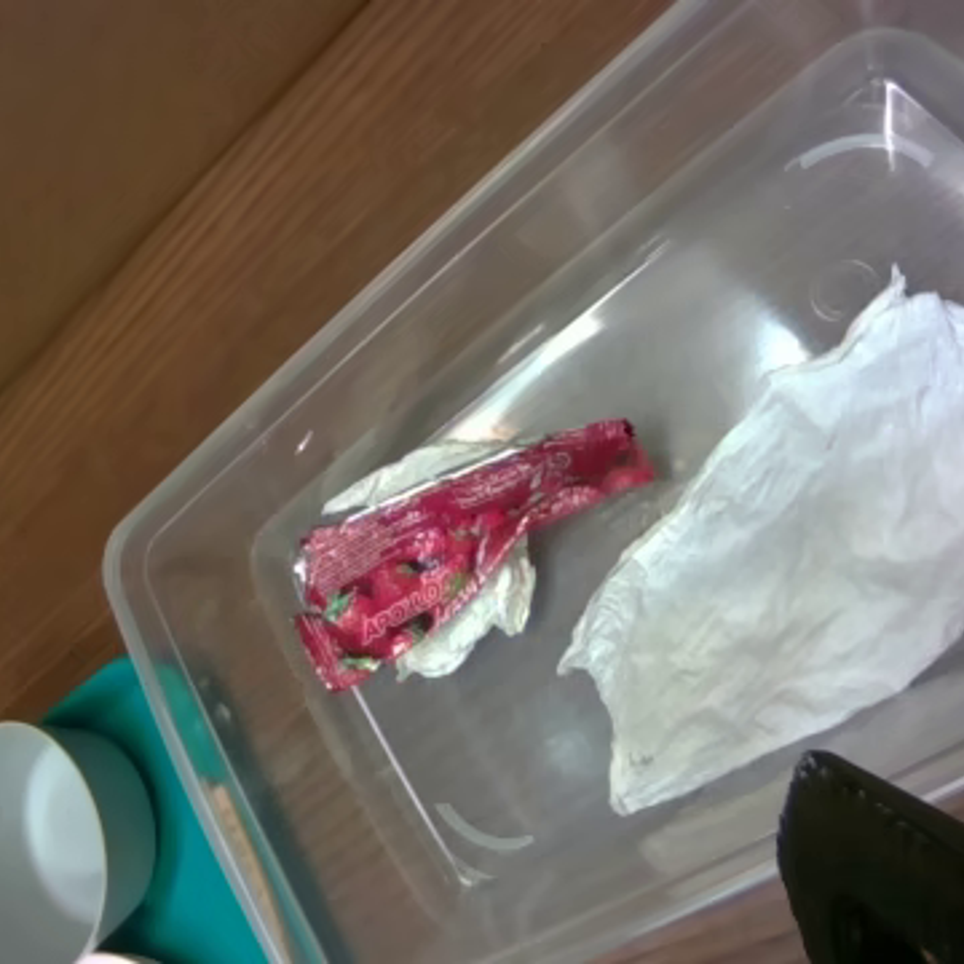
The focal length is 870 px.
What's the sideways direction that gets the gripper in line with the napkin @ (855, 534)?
right
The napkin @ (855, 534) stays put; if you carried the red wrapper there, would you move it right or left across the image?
right
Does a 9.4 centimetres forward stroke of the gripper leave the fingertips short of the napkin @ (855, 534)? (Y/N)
Y
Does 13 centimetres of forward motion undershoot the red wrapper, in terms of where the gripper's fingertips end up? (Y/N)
Y
